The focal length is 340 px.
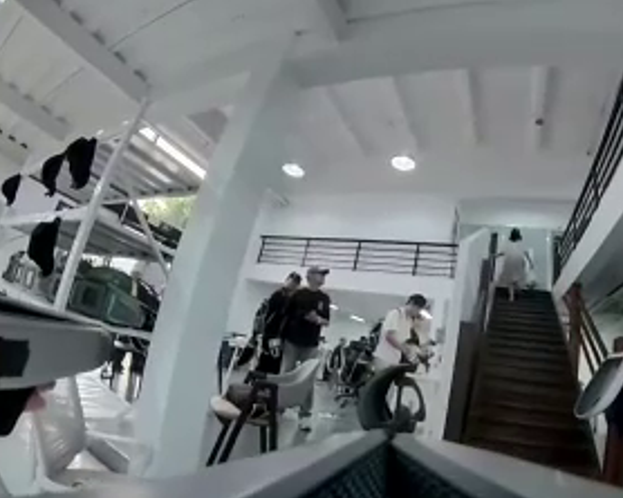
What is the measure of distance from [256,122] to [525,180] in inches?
214.25

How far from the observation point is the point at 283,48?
189.1 cm

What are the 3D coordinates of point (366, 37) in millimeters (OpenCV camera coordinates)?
(243, -1123, 1621)

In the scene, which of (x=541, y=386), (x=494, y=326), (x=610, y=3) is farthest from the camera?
(x=494, y=326)

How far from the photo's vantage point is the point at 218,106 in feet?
7.748

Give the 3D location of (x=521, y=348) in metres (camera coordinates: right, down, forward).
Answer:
(2.571, 1.258, 3.544)

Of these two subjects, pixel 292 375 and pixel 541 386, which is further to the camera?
pixel 541 386

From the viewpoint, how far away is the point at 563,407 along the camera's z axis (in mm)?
2544

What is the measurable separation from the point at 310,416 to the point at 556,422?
2.641 metres

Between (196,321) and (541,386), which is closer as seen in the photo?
(196,321)

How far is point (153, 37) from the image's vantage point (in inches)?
87.08

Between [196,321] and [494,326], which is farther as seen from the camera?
[494,326]

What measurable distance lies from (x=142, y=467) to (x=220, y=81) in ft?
7.133

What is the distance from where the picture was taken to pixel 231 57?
2194 mm

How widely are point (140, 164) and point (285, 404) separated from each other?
1463 mm

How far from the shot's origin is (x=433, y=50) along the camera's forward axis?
57.77 inches

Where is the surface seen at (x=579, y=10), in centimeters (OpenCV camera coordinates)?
(115.3, -115.4, 106.0)

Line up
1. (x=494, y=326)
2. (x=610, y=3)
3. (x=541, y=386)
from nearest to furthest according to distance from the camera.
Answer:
(x=610, y=3) < (x=541, y=386) < (x=494, y=326)

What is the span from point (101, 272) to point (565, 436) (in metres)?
3.647

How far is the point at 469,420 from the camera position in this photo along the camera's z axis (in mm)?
2716

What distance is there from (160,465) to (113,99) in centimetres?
287.1

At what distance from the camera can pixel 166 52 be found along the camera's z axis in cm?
233.9

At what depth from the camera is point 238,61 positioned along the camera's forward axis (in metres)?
2.119
